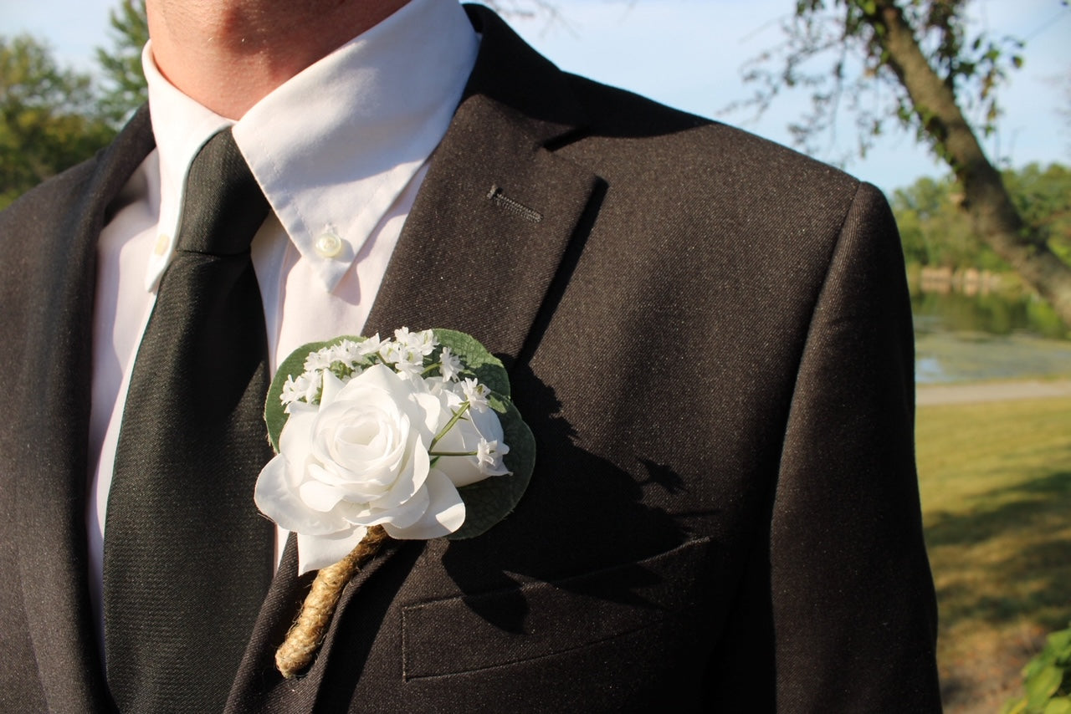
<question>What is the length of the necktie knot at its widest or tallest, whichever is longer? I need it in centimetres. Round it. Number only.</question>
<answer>5</answer>
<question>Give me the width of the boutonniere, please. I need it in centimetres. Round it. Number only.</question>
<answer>8</answer>
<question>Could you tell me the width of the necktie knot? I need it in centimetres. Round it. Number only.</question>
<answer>3</answer>
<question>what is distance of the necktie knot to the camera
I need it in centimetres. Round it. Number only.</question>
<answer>48</answer>
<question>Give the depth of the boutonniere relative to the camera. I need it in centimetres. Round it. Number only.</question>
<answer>40</answer>
